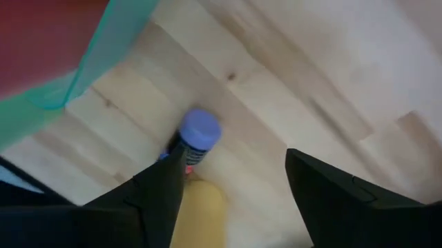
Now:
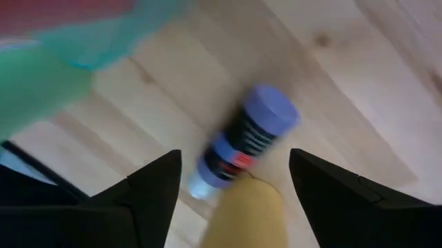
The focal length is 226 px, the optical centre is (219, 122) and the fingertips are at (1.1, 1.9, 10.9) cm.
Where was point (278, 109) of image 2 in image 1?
[205, 131]
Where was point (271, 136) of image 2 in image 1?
[203, 151]
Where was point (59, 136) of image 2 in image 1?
[40, 150]
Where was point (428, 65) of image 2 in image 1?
[306, 93]
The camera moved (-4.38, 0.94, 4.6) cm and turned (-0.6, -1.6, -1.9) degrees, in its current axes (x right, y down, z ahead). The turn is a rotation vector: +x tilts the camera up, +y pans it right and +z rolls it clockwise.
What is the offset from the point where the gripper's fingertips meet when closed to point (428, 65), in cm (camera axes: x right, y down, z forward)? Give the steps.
Match in image 1: (306, 93)
Lens distortion: small
Corrected for the turn = (306, 93) rotated by (0.6, 1.6, 1.9) degrees = (314, 93)
Disparity in x = 314 - 428 = -114 px
Pixels from centre = 314 - 219 = 95 px
Depth = (focal length * move right - pixels from centre * move ahead) / disparity = (226 * (-4.38) - 95 * 4.6) / (-114) = (-989.88 - 437) / (-114) = -1426.88 / (-114) = 12.5 cm
Right of the camera = (x - centre x) * depth / focal length = (428 - 219) * 12.5 / 226 = 11.6 cm
Down from the camera = (y - centre y) * depth / focal length = (65 - 122) * 12.5 / 226 = -3.2 cm
Offset = (right, down, depth) - fingertips = (11.6, -3.2, 12.5) - (1.1, 1.9, 10.9) = (10.5, -5.1, 1.6) cm
Is that point where the fingertips would close? no
